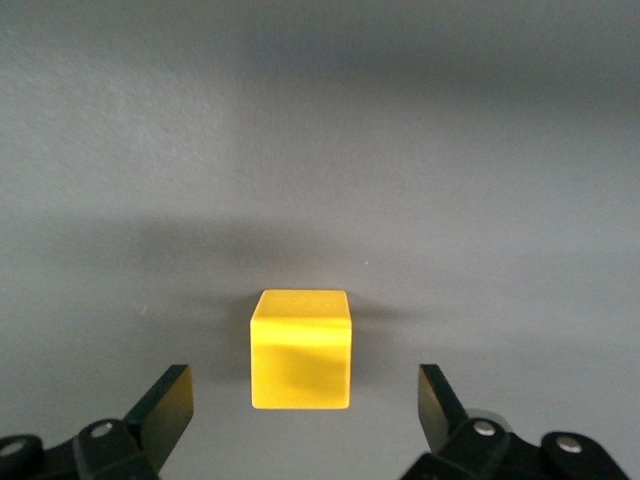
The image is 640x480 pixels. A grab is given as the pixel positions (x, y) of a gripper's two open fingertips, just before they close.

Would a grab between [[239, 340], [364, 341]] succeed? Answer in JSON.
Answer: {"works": true}

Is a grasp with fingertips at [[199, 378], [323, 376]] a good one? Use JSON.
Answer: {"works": false, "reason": "finger_hits_object"}

